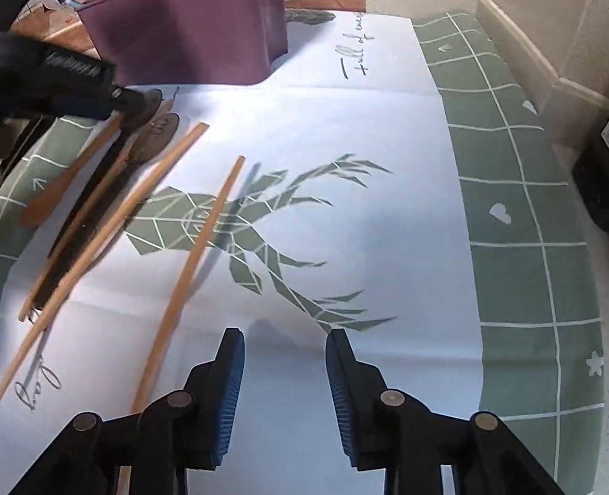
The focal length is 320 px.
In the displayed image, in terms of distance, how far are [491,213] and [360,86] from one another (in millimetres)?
139

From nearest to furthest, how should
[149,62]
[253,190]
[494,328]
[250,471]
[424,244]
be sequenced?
1. [250,471]
2. [494,328]
3. [424,244]
4. [253,190]
5. [149,62]

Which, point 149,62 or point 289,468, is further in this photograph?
point 149,62

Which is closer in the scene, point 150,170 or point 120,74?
point 150,170

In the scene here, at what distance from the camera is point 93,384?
0.424ft

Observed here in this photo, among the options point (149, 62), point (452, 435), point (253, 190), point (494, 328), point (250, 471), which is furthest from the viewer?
point (149, 62)

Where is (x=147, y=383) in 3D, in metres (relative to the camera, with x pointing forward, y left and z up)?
(0.130, 0.074, -0.065)

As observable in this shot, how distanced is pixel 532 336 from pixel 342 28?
1.075 feet

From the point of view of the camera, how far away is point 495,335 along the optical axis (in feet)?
0.431

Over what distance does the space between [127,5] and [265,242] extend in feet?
0.746

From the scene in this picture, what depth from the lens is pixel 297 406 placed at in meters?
0.125

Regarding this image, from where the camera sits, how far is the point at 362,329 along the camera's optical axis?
5.48 inches

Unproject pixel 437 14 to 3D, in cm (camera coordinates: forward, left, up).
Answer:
(28.3, -16.2, 27.5)

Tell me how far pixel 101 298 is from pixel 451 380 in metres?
0.185

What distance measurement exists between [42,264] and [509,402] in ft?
0.938

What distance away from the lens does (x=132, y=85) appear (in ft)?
0.853

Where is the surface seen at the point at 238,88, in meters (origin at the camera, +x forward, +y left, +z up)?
(0.236, 0.053, 0.131)

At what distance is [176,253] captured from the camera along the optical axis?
16.6 centimetres

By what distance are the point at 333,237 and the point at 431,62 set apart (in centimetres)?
21.3

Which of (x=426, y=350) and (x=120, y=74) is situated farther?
(x=120, y=74)

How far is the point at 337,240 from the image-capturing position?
0.165 meters

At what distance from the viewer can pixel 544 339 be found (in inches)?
4.91

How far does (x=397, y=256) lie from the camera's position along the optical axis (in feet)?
0.520
